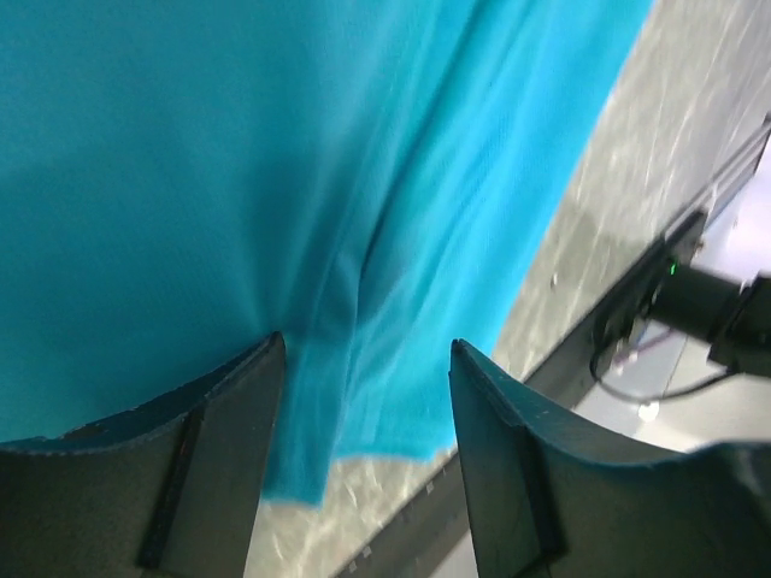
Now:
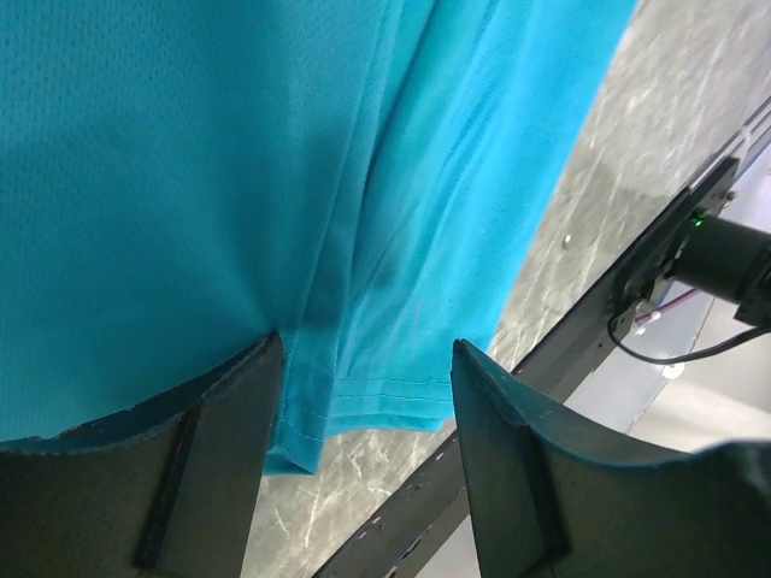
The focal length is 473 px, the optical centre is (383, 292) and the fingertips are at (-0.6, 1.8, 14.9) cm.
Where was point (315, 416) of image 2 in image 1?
[319, 436]
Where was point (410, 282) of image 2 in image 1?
[412, 315]
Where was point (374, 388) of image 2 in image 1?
[372, 416]
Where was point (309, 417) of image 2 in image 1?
[313, 437]
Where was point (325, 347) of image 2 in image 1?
[334, 368]
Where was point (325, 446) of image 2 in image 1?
[326, 473]
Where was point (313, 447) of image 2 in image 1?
[315, 469]
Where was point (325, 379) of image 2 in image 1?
[332, 400]
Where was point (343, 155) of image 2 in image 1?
[358, 189]
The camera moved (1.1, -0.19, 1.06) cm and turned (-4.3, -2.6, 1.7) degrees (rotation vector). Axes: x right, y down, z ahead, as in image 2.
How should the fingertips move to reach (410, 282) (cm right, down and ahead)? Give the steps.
Same point in image 1: (412, 315)
Lens distortion: small
Corrected for the turn = (412, 315) rotated by (4.3, 2.6, -1.7) degrees = (434, 278)
Shift in x = 434 - 410 = 24 px
Pixels from centre = 434 - 383 = 51 px
Depth = (focal length · move right - pixels from centre · move ahead) / shift = (473 · 1.1 - 51 · 1.06) / 24 = (520.3 - 54.06) / 24 = 466.24 / 24 = 19.4 cm
Right of the camera = (x - centre x) · depth / focal length = (410 - 383) · 19.4 / 473 = 1.1 cm
Down from the camera = (y - centre y) · depth / focal length = (282 - 292) · 19.4 / 473 = -0.4 cm
From the fingertips = (right, down, depth) - fingertips = (1.1, -0.4, 19.4) - (-0.6, 1.8, 14.9) = (1.7, -2.2, 4.5) cm
Would closing now pinch that exact spot? no
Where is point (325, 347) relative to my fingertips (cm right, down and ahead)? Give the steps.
Same point in image 1: (334, 368)
Lens distortion: small
Corrected for the turn = (334, 368) rotated by (4.3, 2.6, -1.7) degrees = (358, 333)
Shift in x = 358 - 325 = 33 px
Pixels from centre = 358 - 383 = -25 px
Depth = (focal length · move right - pixels from centre · move ahead) / shift = (473 · 1.1 - (-25) · 1.06) / 33 = (520.3 - (-26.5)) / 33 = 546.8 / 33 = 16.6 cm
Right of the camera = (x - centre x) · depth / focal length = (325 - 383) · 16.6 / 473 = -2.0 cm
Down from the camera = (y - centre y) · depth / focal length = (347 - 292) · 16.6 / 473 = 1.9 cm
From the fingertips = (right, down, depth) - fingertips = (-2.0, 1.9, 16.6) - (-0.6, 1.8, 14.9) = (-1.4, 0.1, 1.7) cm
Would closing now pinch that exact spot? maybe
